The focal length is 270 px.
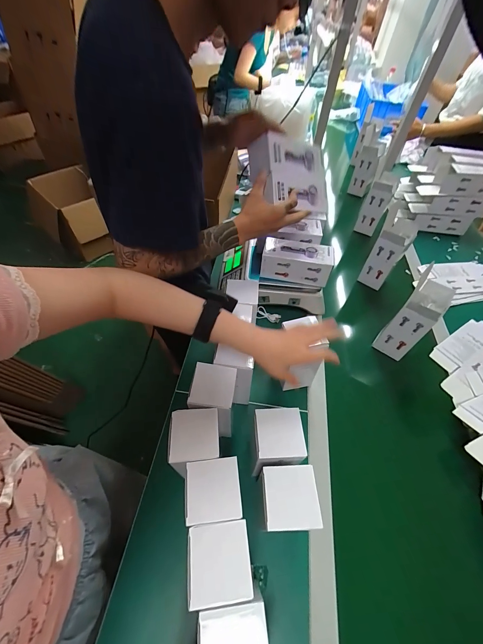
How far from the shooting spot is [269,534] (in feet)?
1.48

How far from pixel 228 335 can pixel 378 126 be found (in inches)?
55.38

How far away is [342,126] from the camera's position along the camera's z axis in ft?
5.91

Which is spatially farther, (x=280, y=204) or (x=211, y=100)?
(x=211, y=100)

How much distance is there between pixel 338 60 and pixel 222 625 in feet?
4.84

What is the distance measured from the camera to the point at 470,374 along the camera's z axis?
0.65 meters

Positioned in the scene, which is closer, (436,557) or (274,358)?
(274,358)

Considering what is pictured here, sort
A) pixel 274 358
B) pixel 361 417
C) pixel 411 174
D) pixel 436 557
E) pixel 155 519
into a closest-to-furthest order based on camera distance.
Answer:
1. pixel 274 358
2. pixel 155 519
3. pixel 436 557
4. pixel 361 417
5. pixel 411 174

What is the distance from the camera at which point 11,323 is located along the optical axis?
0.20 meters

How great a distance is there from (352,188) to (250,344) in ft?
3.61

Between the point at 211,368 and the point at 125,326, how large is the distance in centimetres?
125.8

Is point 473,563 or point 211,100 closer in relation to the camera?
point 473,563

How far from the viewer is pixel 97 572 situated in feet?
1.23

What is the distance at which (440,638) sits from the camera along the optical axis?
0.46m

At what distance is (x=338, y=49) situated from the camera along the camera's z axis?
932 millimetres

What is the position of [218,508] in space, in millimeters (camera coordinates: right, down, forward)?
(-30, 237, 342)

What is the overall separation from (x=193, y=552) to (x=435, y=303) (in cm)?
61.8

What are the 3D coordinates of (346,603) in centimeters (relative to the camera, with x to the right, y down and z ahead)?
(21.2, 56.6, 54.1)

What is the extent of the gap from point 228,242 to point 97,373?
1384 mm

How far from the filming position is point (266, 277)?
66.6 centimetres

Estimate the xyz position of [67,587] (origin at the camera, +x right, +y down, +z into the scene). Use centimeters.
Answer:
(-18.1, 27.5, 27.9)

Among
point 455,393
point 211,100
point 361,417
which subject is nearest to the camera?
point 455,393

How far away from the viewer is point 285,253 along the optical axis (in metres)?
0.63
